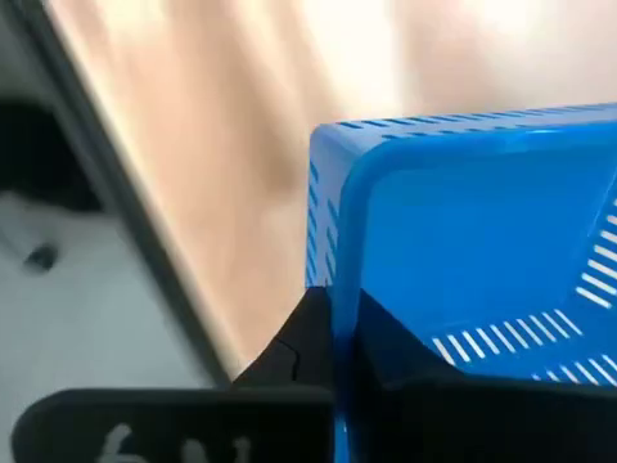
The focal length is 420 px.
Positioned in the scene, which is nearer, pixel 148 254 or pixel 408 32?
pixel 408 32

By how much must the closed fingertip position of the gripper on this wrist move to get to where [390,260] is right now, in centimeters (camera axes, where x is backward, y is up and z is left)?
(-4.7, 0.8, -2.7)

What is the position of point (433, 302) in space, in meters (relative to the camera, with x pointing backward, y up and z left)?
(-0.171, -0.029, -0.050)

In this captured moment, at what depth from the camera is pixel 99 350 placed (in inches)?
46.94

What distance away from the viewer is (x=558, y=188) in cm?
16.1

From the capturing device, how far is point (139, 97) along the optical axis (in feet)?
0.657

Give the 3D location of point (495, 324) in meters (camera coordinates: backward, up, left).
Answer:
(-0.181, -0.040, -0.079)

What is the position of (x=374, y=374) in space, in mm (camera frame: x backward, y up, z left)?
(-66, -22, -10)

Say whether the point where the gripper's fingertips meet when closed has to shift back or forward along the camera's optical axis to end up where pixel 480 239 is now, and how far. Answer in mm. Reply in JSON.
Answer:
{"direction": "forward", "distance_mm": 54}

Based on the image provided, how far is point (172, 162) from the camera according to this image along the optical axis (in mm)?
210

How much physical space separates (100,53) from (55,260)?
109.1cm

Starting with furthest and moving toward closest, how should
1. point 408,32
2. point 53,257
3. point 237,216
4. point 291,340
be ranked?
point 53,257, point 237,216, point 408,32, point 291,340

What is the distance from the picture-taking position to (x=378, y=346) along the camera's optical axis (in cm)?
7.2

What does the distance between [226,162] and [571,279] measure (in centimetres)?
16.4

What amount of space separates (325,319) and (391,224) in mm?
73

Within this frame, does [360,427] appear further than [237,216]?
No

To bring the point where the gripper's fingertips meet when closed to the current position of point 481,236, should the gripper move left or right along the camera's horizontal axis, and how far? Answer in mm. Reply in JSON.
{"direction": "right", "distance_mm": 62}

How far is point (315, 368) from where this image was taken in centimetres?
6.4

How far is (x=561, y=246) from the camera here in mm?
173

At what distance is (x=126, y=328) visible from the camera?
3.809 ft

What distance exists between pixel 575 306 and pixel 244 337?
0.163m

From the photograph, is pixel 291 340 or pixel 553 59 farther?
pixel 553 59

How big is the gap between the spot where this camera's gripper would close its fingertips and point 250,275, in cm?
12.4

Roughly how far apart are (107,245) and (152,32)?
1.003m

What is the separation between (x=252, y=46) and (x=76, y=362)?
1.319 metres

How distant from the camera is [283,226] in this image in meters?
0.218

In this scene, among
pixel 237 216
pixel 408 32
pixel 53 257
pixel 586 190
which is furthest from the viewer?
pixel 53 257
